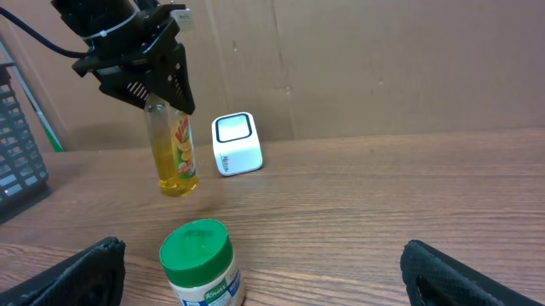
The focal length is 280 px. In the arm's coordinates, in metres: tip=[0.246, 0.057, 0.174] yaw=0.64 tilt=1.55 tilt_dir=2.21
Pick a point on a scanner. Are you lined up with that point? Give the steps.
Scanner: pixel (234, 142)
Going straight down, the gripper lands: below the picture
Offset right in the picture ~ -0.094 m
Offset up in the picture ~ 0.419 m
Picture right, in the arm's axes = (cos(yaw), sin(yaw)) = (cos(0.64), sin(0.64)) = (0.802, 0.597)
Picture up, in the arm's axes = (-sin(yaw), cos(yaw)) = (-0.597, 0.802)
Move = offset right * picture right + offset up * picture up = -0.094 * (0.802, 0.597) + 0.419 * (-0.597, 0.802) = (-0.326, 0.280) m
New position = tip + move = (0.246, 0.057) + (-0.326, 0.280) = (-0.080, 0.337) m
Length of the move = sqrt((-0.326)**2 + 0.280**2) = 0.430 m
Lined up (within 0.02 m)? 0.430 >= 0.02, so no
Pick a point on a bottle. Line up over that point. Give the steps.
Bottle: pixel (173, 153)
Going straight down, the gripper lands: below the picture
Offset right in the picture ~ -0.133 m
Offset up in the picture ~ 0.238 m
Picture right, in the arm's axes = (cos(yaw), sin(yaw)) = (cos(0.64), sin(0.64)) = (0.802, 0.597)
Picture up, in the arm's axes = (-sin(yaw), cos(yaw)) = (-0.597, 0.802)
Move = offset right * picture right + offset up * picture up = -0.133 * (0.802, 0.597) + 0.238 * (-0.597, 0.802) = (-0.249, 0.111) m
New position = tip + move = (0.246, 0.057) + (-0.249, 0.111) = (-0.003, 0.168) m
Length of the move = sqrt((-0.249)**2 + 0.111**2) = 0.273 m
Lined up before moving (within 0.02 m)? 0.273 >= 0.02, so no
